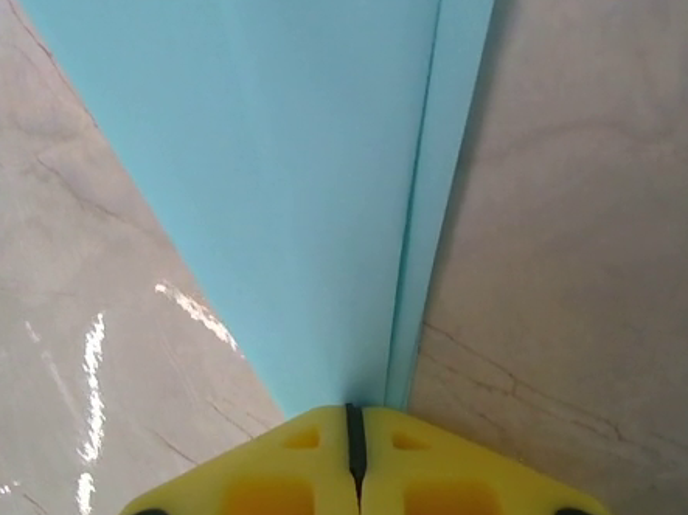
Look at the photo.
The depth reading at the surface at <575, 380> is 7 centimetres.
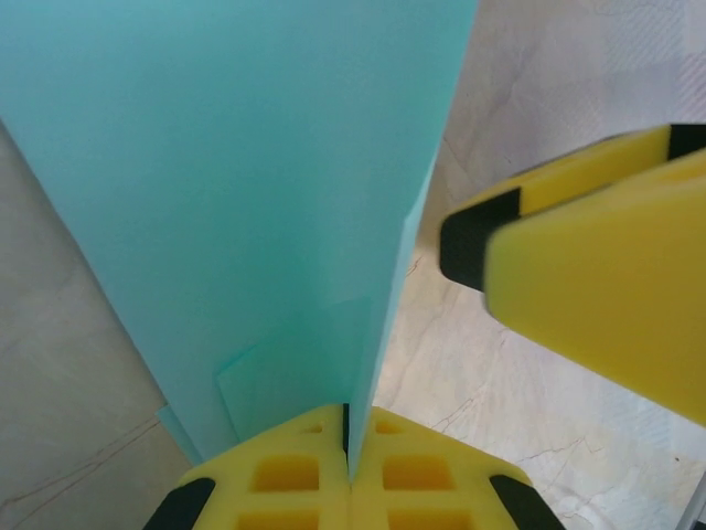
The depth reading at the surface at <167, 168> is 8 centimetres.
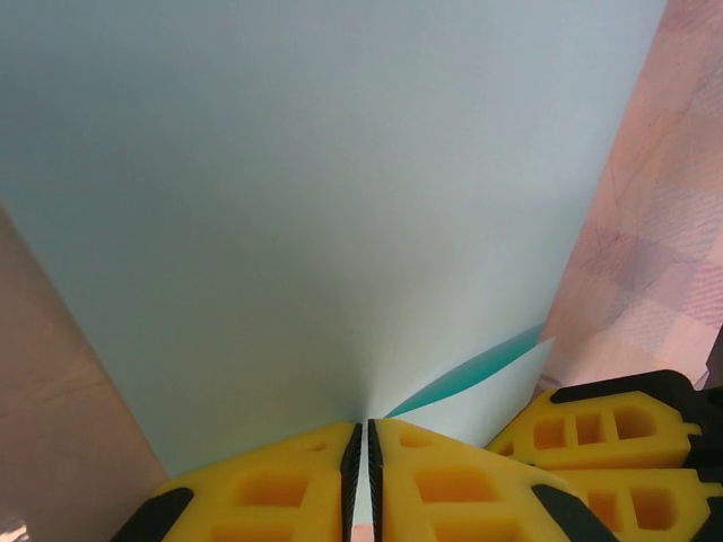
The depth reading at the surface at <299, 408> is 8 centimetres.
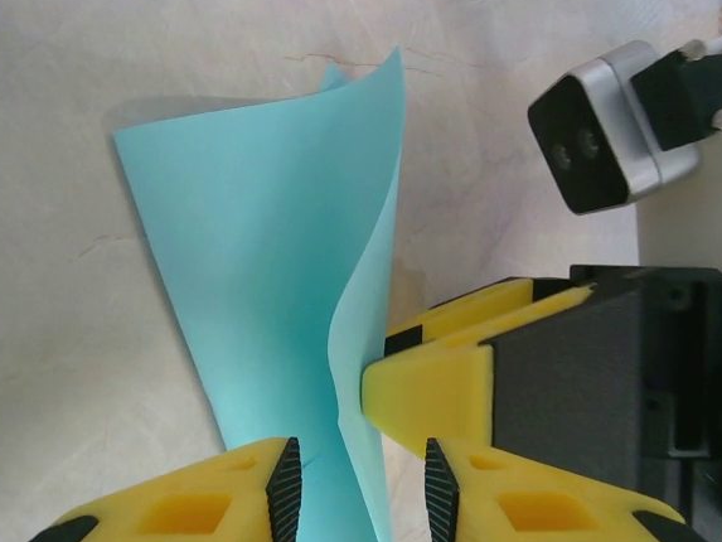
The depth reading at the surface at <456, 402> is 11 centimetres.
